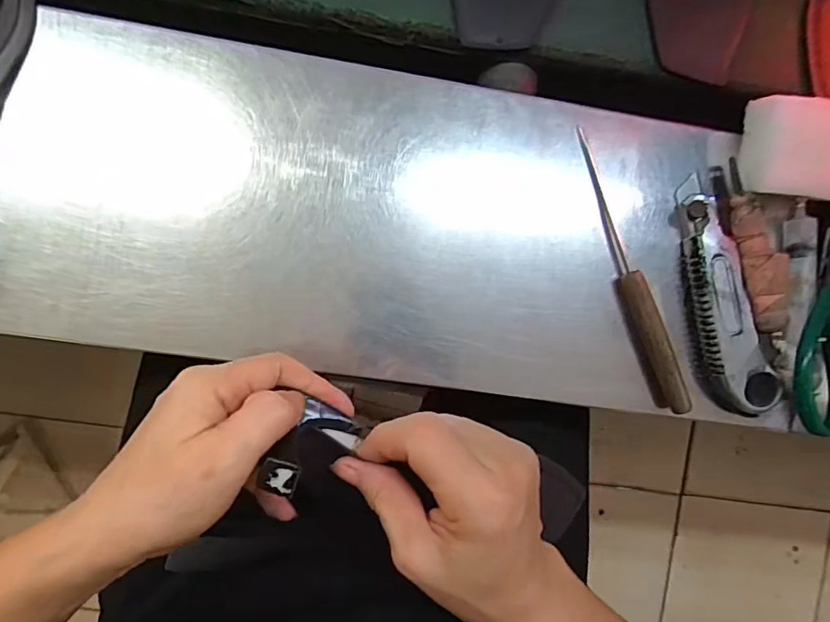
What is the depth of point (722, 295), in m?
0.35
